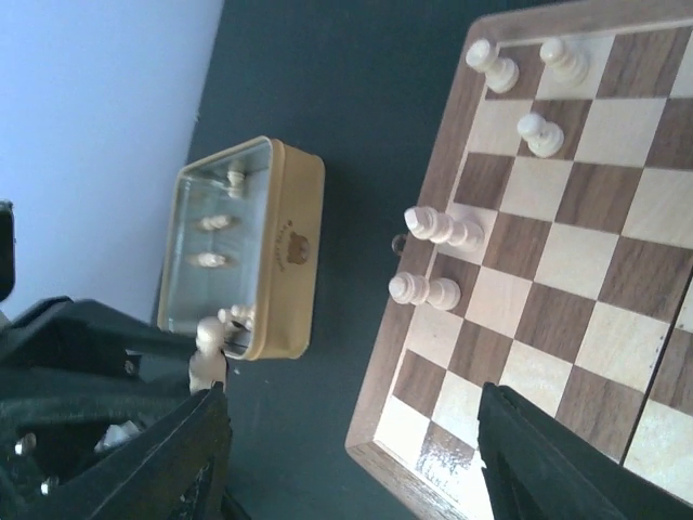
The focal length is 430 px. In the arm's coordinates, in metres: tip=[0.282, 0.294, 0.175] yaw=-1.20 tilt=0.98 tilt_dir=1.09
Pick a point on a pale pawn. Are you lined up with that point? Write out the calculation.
Pale pawn: at (501, 70)
Spot straight below the gripper: (567, 381)
Error right in the picture ≈ -0.010 m
Error up in the picture ≈ 0.159 m
Picture right, in the arm's axes = (cos(yaw), sin(yaw)) = (cos(-1.20), sin(-1.20)) = (0.362, -0.932)
Picture up, in the arm's axes = (-sin(yaw), cos(yaw)) = (0.932, 0.362)
Move = error right × picture right + error up × picture up = -0.010 × (0.362, -0.932) + 0.159 × (0.932, 0.362) = (0.145, 0.067) m
New position = tip + move = (0.282, 0.294) + (0.145, 0.067) = (0.427, 0.361) m
Length of the move = √(0.145² + 0.067²) = 0.160 m
Lined up (within 0.02 m)? 0.160 ≥ 0.02, so no
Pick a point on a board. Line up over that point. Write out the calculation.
Board: at (574, 316)
Spot straight below the gripper: (567, 381)
Error right in the picture ≈ 0.006 m
Error up in the picture ≈ 0.029 m
Picture right, in the arm's axes = (cos(yaw), sin(yaw)) = (cos(-1.20), sin(-1.20)) = (0.362, -0.932)
Picture up, in the arm's axes = (-sin(yaw), cos(yaw)) = (0.932, 0.362)
Move = error right × picture right + error up × picture up = 0.006 × (0.362, -0.932) + 0.029 × (0.932, 0.362) = (0.029, 0.005) m
New position = tip + move = (0.282, 0.294) + (0.029, 0.005) = (0.311, 0.299) m
Length of the move = √(0.029² + 0.005²) = 0.029 m
Lined up already (within 0.02 m)? 0.029 ≥ 0.02, so no
